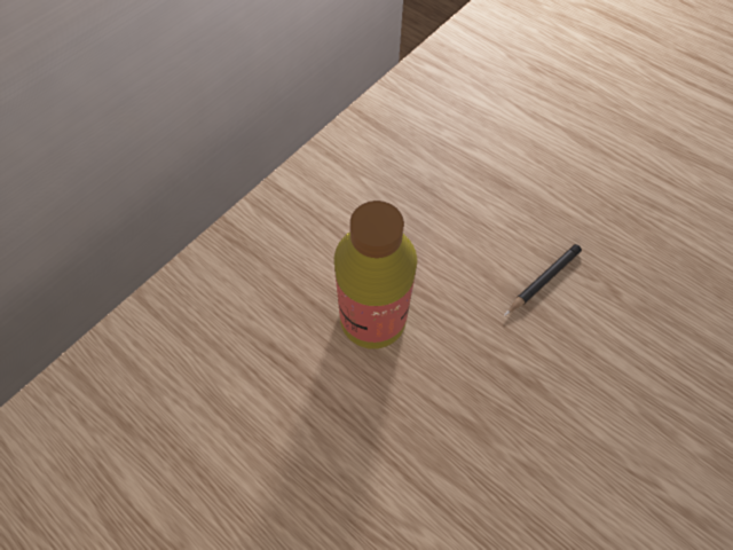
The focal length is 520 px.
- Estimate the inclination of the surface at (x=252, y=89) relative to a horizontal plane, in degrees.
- 90 degrees
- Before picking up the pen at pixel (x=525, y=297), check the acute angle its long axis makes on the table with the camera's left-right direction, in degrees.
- 42 degrees
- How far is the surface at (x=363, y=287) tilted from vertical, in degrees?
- 26 degrees
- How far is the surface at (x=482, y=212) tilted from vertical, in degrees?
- 90 degrees
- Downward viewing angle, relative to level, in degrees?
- 63 degrees
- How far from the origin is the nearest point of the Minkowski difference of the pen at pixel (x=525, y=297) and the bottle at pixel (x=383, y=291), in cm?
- 7.5 centimeters
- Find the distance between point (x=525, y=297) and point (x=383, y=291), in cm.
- 14.9 centimeters
